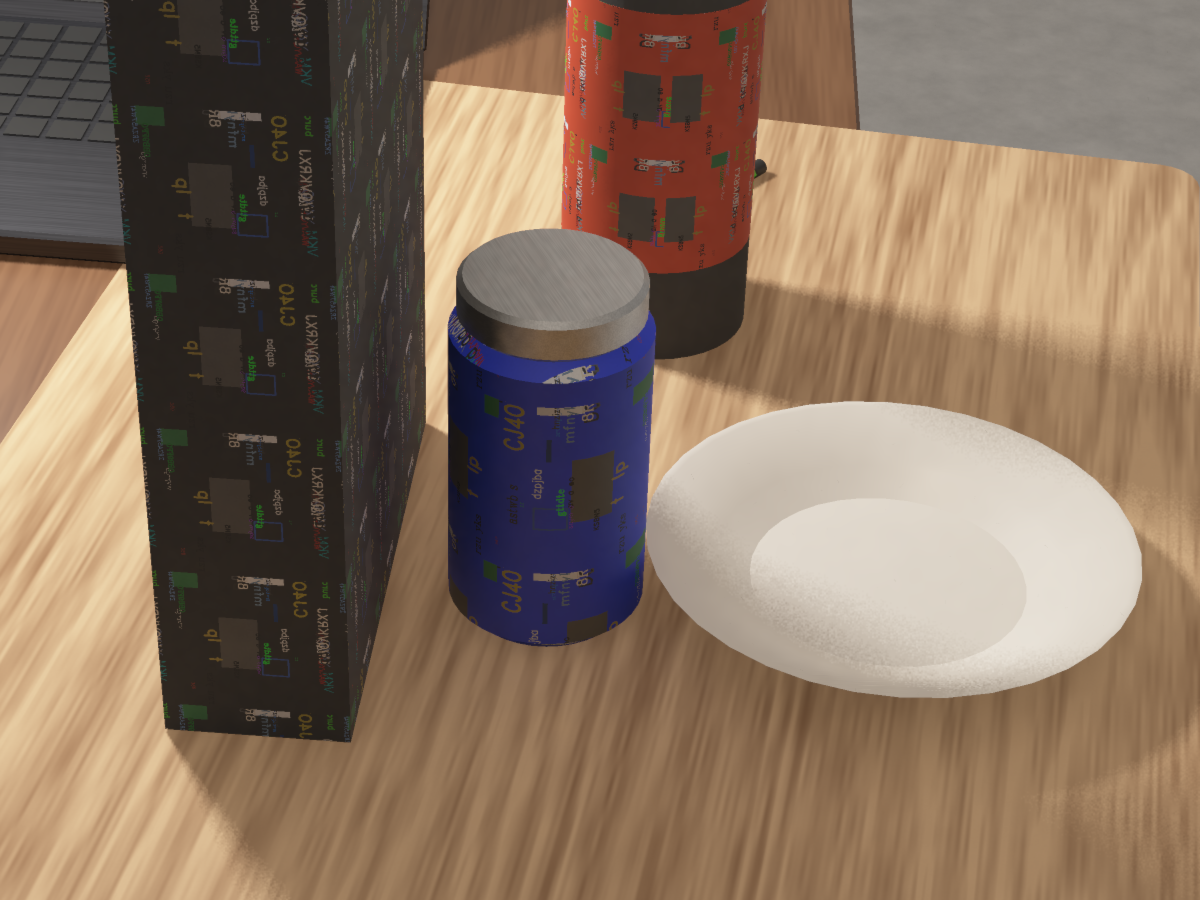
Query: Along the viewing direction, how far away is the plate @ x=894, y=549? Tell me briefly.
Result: Maybe 0.93 m.
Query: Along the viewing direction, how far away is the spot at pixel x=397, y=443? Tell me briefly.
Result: Maybe 0.91 m.
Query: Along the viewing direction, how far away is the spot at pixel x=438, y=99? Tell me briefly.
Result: Maybe 1.22 m.
